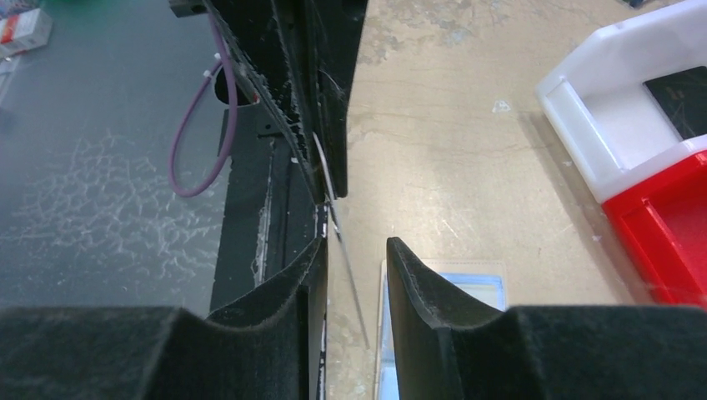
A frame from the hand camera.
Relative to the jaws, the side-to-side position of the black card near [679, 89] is 0.290 m right.
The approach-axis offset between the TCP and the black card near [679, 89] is 0.203 m.
